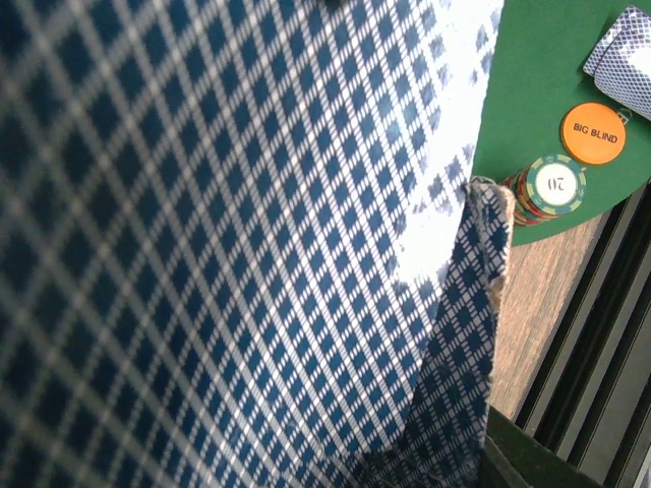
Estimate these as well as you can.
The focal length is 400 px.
Measured from the camera, the orange disc at (593, 132) is 304 mm away.
Of pixel (441, 382) and pixel (626, 59), the lower depth value goes to pixel (441, 382).
Seen from the camera, pixel (188, 407) lies at a depth of 45 mm.
The camera sees pixel (404, 344) at a depth of 60 mm.
Straight-line distance, pixel (404, 344) to the orange disc at (593, 132): 327 mm.
